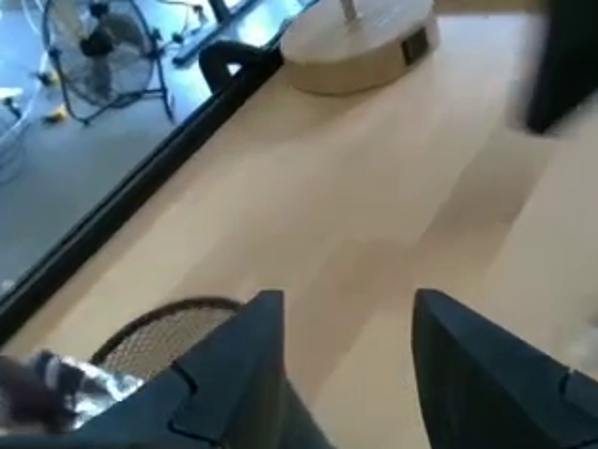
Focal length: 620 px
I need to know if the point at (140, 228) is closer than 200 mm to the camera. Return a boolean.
false
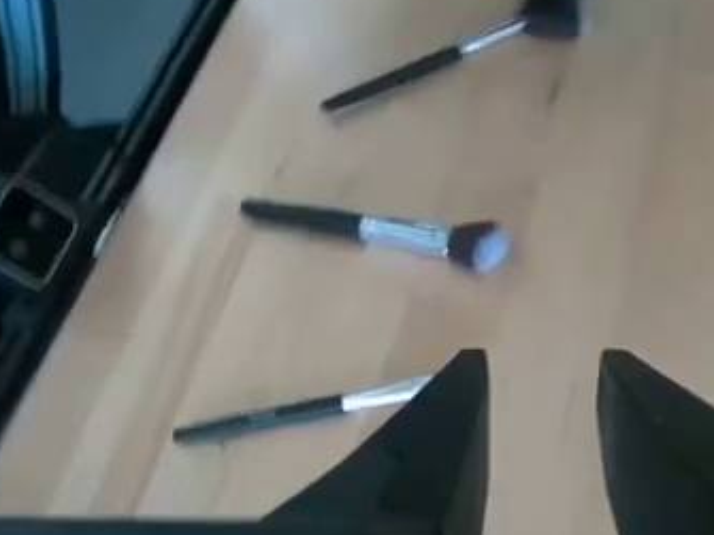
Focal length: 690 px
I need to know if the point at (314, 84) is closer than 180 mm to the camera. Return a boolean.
false
